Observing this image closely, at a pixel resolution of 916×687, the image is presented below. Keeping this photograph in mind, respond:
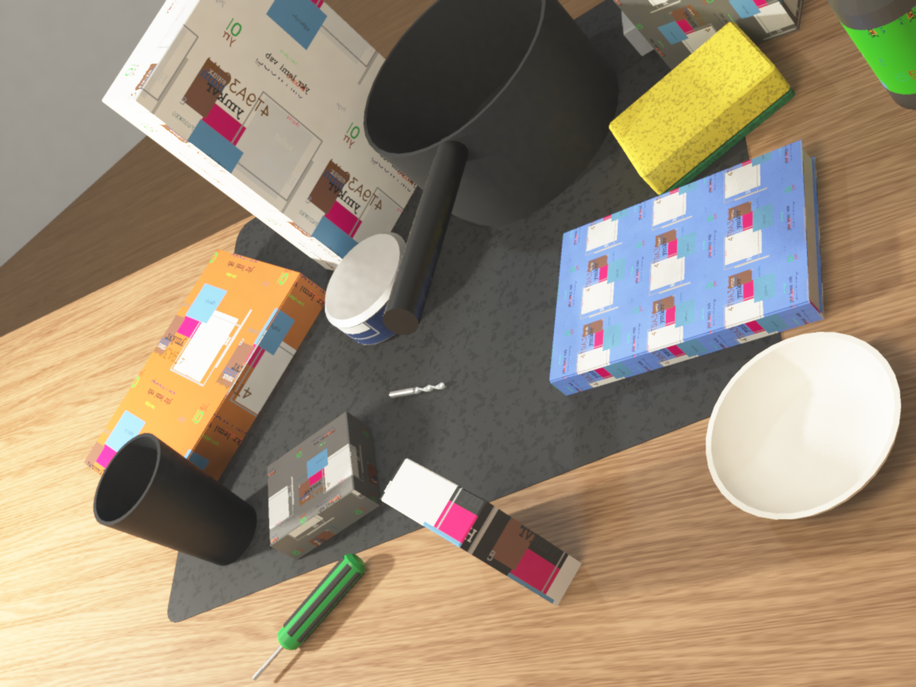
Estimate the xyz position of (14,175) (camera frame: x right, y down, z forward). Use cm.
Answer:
(-136.3, -51.5, 367.2)

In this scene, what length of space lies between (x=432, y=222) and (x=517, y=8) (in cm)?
25.1

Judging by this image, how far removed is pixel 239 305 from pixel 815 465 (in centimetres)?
55.6

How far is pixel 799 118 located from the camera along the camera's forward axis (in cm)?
74.1

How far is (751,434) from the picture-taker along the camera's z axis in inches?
24.97

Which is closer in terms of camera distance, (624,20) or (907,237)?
(907,237)

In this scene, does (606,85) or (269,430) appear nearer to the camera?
(606,85)

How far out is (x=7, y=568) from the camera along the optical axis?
1124 millimetres

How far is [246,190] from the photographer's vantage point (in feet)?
2.969

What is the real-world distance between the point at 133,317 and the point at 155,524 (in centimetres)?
42.8

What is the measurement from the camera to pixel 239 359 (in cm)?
96.7

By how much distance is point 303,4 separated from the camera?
898mm

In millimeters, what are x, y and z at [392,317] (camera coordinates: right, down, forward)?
(-38, -15, 703)

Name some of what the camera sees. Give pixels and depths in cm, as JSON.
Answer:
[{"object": "book", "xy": [216, 362], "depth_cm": 98.8}, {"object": "cup", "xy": [172, 503], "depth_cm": 83.7}]

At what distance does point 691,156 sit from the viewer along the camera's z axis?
2.501 ft

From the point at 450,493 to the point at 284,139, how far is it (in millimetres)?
375

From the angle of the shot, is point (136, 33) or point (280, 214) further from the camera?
point (136, 33)

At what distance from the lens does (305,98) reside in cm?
91.2
